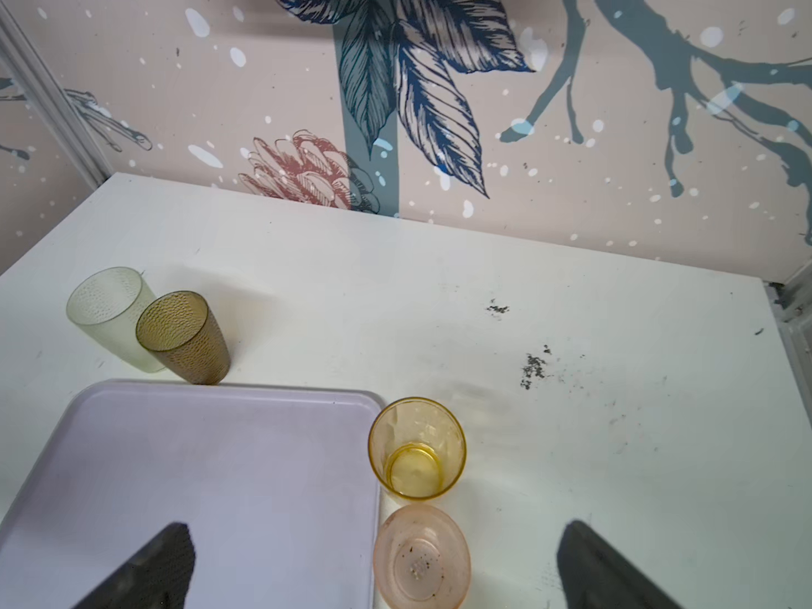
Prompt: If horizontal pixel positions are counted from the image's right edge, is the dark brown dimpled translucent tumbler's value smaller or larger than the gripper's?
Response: larger

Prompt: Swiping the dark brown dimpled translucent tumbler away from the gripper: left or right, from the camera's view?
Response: left

